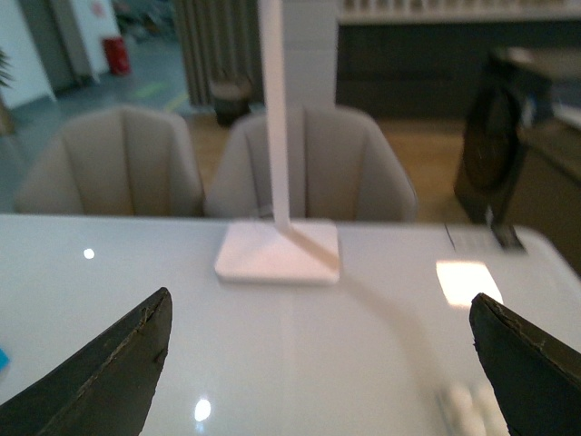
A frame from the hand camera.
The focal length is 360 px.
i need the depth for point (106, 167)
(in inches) 38.4 in from the camera.
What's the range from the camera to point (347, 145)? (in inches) Close to 35.4 in.
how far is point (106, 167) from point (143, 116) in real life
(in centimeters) Best guess: 18.7 cm.
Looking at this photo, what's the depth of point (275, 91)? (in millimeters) 549 mm or so.
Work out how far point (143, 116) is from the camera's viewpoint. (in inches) It's 35.7 in away.
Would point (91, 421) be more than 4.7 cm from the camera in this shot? Yep.
